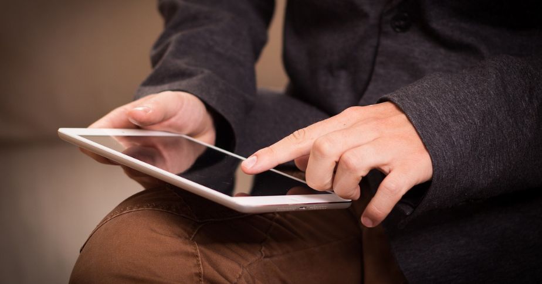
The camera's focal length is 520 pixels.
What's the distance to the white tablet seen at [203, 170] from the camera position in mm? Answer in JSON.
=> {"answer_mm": 419}
